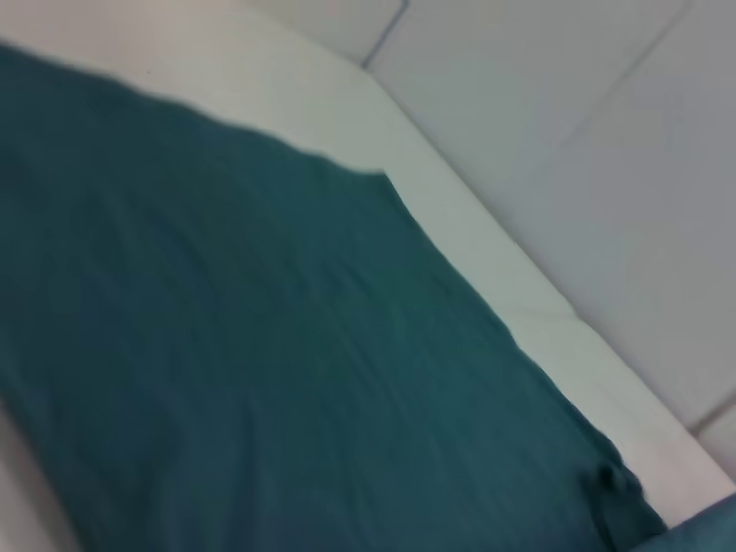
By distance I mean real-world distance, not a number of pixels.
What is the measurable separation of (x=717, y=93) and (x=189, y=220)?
0.713 m

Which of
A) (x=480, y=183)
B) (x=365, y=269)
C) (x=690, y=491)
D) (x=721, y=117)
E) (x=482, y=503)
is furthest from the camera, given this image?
(x=480, y=183)

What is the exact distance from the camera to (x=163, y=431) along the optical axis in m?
0.320

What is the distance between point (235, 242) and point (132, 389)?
0.182 m

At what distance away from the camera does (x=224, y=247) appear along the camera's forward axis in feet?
1.566

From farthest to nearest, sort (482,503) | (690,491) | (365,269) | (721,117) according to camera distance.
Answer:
(721,117) > (690,491) > (365,269) > (482,503)

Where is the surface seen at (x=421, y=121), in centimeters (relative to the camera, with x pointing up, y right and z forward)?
(26.0, 9.9, 114.2)

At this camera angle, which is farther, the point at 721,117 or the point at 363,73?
the point at 363,73

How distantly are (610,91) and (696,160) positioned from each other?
152mm

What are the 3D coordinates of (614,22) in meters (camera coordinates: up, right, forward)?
(0.352, 0.346, 0.962)

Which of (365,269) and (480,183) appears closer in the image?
(365,269)

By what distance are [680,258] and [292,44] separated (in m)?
0.611

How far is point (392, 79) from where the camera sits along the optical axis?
1.180 meters

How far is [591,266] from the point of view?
95.5cm

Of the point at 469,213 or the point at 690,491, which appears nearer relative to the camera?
the point at 690,491

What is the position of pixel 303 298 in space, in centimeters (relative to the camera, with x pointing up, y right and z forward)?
(-1.2, -4.0, 49.0)

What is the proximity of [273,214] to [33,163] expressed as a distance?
0.192 meters

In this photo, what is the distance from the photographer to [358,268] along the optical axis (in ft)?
1.918

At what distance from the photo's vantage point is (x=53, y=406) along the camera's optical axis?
0.294 metres

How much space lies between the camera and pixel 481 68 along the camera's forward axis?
3.546 ft

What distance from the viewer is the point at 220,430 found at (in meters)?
0.343

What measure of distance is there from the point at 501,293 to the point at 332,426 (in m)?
0.437

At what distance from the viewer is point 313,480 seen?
0.357m
